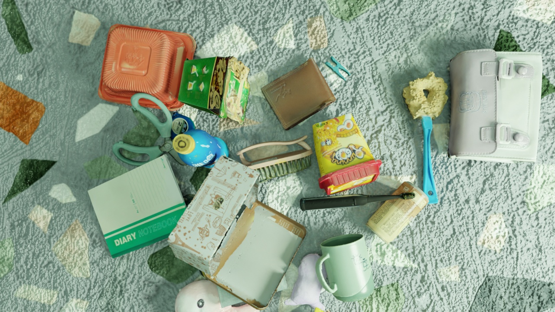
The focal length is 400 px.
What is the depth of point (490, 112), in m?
0.69
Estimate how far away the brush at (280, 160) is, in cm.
77.0
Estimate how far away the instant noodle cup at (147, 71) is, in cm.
78.9
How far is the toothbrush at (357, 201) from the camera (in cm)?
74.7
